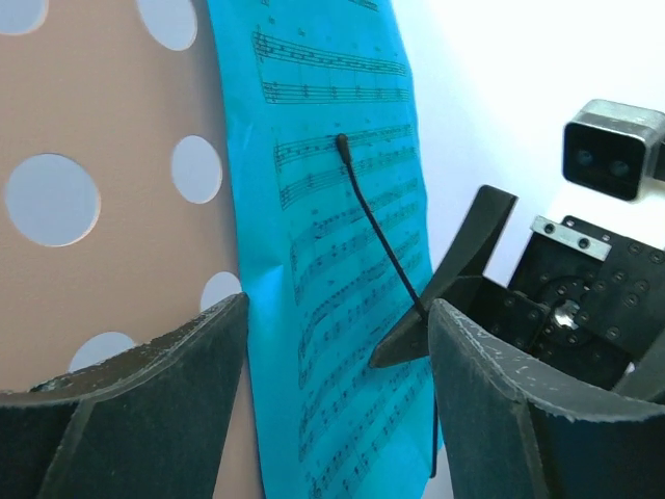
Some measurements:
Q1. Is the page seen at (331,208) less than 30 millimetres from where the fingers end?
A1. no

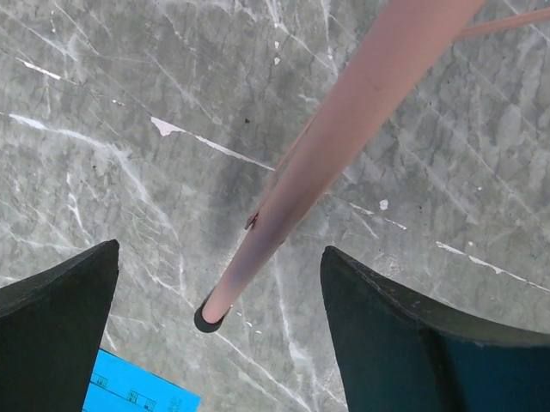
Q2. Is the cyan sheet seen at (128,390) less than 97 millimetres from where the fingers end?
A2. no

